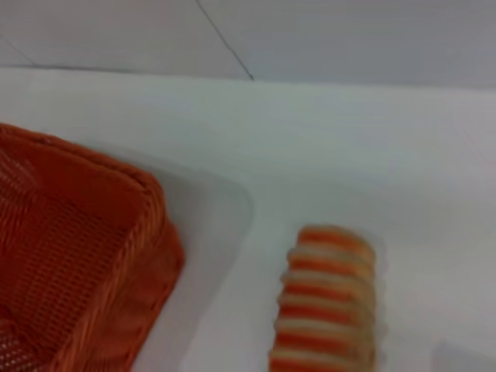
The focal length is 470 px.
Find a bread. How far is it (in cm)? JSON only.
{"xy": [329, 303], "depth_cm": 28.8}
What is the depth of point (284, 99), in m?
0.442
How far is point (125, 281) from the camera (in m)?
0.308
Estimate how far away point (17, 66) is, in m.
0.721
